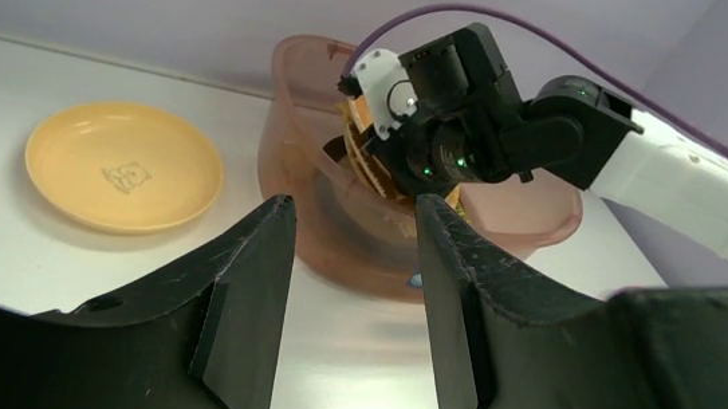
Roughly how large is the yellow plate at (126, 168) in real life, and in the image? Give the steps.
Actual size ≈ 19.7 cm
Edges: (27, 167), (221, 167)
Apparent size = 221 - 27 = 194 px
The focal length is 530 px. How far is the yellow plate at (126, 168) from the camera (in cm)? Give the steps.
Depth = focal length * actual size / apparent size = 530 * 19.7 / 194 = 53.8 cm
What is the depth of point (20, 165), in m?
0.530
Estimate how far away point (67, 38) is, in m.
0.703
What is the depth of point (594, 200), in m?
1.046
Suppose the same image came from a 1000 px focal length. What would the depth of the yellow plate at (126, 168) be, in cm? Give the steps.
Depth = focal length * actual size / apparent size = 1000 * 19.7 / 194 = 101.5 cm
